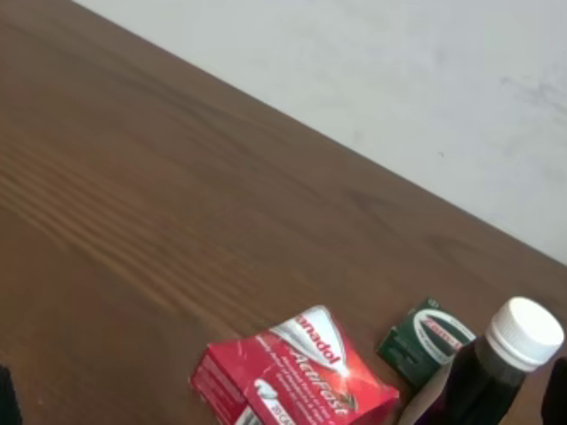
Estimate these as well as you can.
### In the direction the gripper is pointing, would moving 430 mm leave the fingertips short of the green packet?
no

### Horizontally speaking, does the white cap @ (525, 335) need to move left or right to be in the middle of the image?
left

### To put the green packet where the red Panadol box @ (285, 381) is, should it go right or left in the photo?
left

### in the photo, which way should the gripper shift sideways to get out of the way of the bottle?
left

### With a forward move of 200 mm, do the fingertips end up beyond where they'd be level with the white cap @ (525, 335)?
yes

### In the image, is the bottle up or down from the green packet?
down

